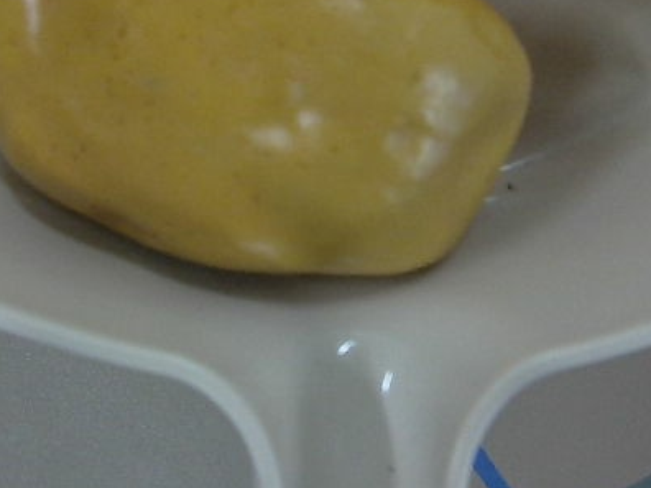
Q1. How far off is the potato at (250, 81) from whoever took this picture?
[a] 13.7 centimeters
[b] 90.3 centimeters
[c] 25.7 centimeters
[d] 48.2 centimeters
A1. [a] 13.7 centimeters

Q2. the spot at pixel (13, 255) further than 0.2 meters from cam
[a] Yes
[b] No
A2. [b] No

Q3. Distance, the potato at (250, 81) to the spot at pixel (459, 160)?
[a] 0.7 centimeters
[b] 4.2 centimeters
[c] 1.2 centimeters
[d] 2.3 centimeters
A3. [b] 4.2 centimeters

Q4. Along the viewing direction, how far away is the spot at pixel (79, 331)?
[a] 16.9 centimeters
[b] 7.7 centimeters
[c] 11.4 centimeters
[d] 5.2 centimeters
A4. [c] 11.4 centimeters

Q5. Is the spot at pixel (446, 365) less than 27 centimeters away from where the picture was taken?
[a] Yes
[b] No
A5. [a] Yes

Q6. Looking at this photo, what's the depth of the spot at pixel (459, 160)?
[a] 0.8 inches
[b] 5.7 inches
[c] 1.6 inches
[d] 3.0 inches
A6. [b] 5.7 inches

